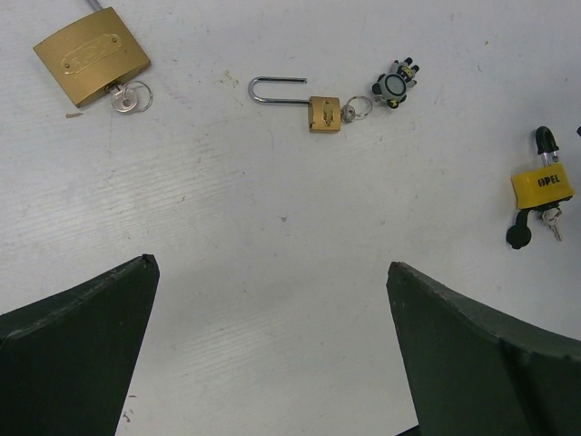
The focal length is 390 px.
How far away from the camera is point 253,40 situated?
1.116ft

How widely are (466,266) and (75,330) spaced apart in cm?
37.1

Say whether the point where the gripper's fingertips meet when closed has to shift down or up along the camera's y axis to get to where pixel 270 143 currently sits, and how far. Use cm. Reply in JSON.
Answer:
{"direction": "up", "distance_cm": 8.3}

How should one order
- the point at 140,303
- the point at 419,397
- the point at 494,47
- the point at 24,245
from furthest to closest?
the point at 494,47 → the point at 24,245 → the point at 140,303 → the point at 419,397

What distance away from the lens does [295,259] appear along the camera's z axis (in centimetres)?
34.2

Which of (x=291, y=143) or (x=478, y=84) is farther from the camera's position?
(x=478, y=84)

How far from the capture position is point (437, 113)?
0.386 metres

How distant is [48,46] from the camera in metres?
0.283

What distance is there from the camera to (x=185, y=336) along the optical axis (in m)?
0.315

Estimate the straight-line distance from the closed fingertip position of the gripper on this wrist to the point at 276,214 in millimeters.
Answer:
191

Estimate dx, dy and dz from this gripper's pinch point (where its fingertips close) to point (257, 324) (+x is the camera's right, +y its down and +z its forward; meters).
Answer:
(-0.020, 0.072, 0.182)

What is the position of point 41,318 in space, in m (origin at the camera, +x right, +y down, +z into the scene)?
(-0.056, 0.023, 0.086)

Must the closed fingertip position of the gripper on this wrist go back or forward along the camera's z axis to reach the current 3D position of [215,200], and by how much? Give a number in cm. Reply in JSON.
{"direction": "forward", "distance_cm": 17.7}

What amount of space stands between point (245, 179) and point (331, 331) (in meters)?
0.154

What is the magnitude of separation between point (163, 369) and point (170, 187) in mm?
146

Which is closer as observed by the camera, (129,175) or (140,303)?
(140,303)

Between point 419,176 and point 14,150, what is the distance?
343mm

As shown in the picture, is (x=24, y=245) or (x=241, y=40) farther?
(x=241, y=40)

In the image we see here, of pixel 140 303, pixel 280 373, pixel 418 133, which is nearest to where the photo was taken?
pixel 140 303

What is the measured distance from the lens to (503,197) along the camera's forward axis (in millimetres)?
402

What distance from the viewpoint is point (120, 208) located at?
306 mm

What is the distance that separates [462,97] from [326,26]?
6.03 inches

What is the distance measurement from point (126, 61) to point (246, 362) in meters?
0.258

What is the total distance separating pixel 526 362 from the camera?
2.52 inches

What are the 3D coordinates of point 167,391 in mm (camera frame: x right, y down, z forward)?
(-99, 139, 310)

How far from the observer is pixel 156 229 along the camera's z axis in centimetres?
31.3

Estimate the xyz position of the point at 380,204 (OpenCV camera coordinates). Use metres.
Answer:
(0.083, -0.012, 0.366)
